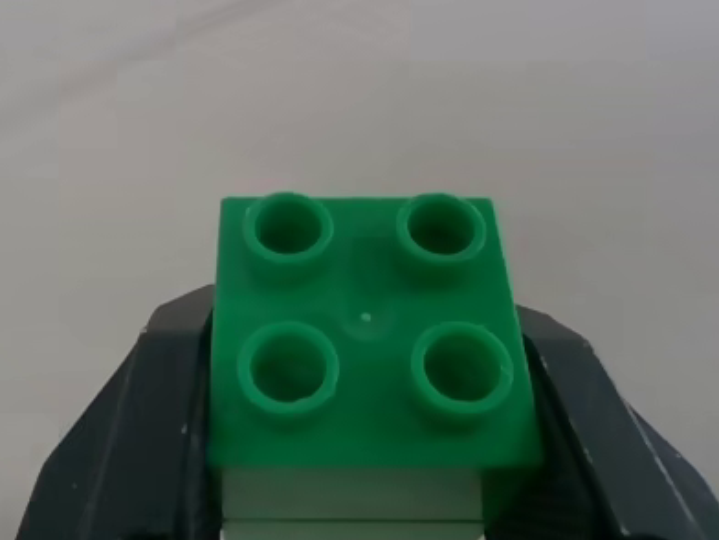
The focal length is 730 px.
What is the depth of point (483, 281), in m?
0.077
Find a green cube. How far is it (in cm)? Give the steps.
Position in the image: (376, 427)
Endpoints: (211, 373), (527, 373)
Size in the image = 527 - 211 = 316 px
True size ≈ 3.1 cm
Depth = focal length * true size / size in the image = 730 * 3.1 / 316 = 7.2 cm
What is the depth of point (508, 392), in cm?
7.0
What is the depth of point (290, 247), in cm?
8.3
